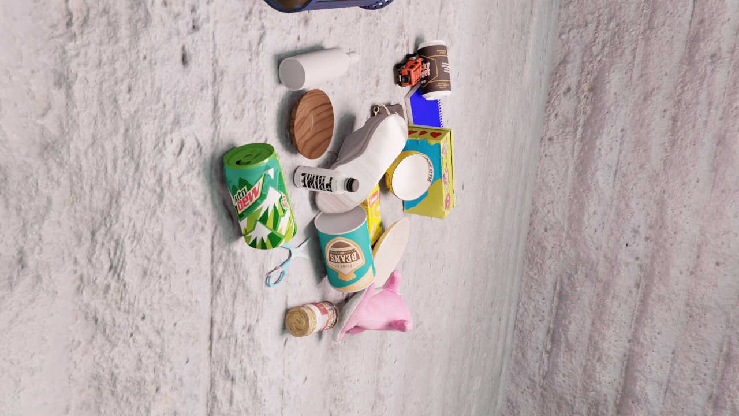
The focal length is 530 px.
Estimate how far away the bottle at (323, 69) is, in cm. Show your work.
Opposite edges: (278, 77), (359, 57)
True span ≈ 14.2 cm
Apparent span = √((359 - 278)² + (77 - 57)²) = 83 px
Distance from the camera = focal length · true span / apparent span = 530 · 14.2 / 83 = 90.7 cm
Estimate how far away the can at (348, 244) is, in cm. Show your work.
Opposite edges: (339, 213), (353, 292)
True span ≈ 15.6 cm
Apparent span = √((353 - 339)² + (292 - 213)²) = 80 px
Distance from the camera = focal length · true span / apparent span = 530 · 15.6 / 80 = 103.3 cm
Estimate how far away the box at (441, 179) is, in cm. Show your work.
Opposite edges: (428, 126), (429, 217)
True span ≈ 22.4 cm
Apparent span = √((429 - 428)² + (217 - 126)²) = 91 px
Distance from the camera = focal length · true span / apparent span = 530 · 22.4 / 91 = 130.5 cm
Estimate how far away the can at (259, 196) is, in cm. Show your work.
Opposite edges: (245, 144), (274, 248)
True span ≈ 16.0 cm
Apparent span = √((274 - 245)² + (248 - 144)²) = 108 px
Distance from the camera = focal length · true span / apparent span = 530 · 16.0 / 108 = 78.5 cm
